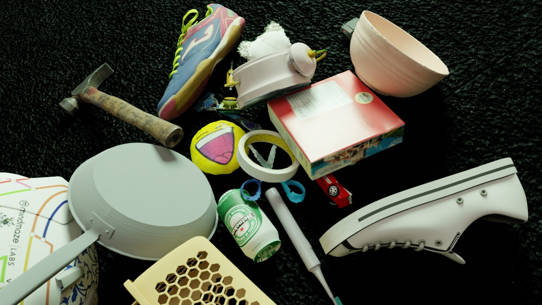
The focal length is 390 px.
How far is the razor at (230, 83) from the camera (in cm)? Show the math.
Opposite edges: (233, 56), (238, 111)
True size parallel to the image plane: about 9.6 cm
Apparent size = sqrt((238 - 233)^2 + (111 - 56)^2) = 55 px
Distance from the camera = focal length * true size / apparent size = 390 * 9.6 / 55 = 68.1 cm
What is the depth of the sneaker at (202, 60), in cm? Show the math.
Opposite edges: (230, 9), (158, 116)
True size parallel to the image plane: about 22.6 cm
Apparent size = sqrt((230 - 158)^2 + (116 - 9)^2) = 129 px
Distance from the camera = focal length * true size / apparent size = 390 * 22.6 / 129 = 68.3 cm
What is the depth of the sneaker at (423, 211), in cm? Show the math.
Opposite edges: (323, 251), (522, 186)
True size parallel to the image plane: about 25.1 cm
Apparent size = sqrt((522 - 323)^2 + (251 - 186)^2) = 209 px
Distance from the camera = focal length * true size / apparent size = 390 * 25.1 / 209 = 46.8 cm
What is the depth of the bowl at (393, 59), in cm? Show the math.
Opposite edges: (361, 13), (449, 73)
True size parallel to the image plane: about 15.6 cm
Apparent size = sqrt((449 - 361)^2 + (73 - 13)^2) = 107 px
Distance from the camera = focal length * true size / apparent size = 390 * 15.6 / 107 = 56.9 cm
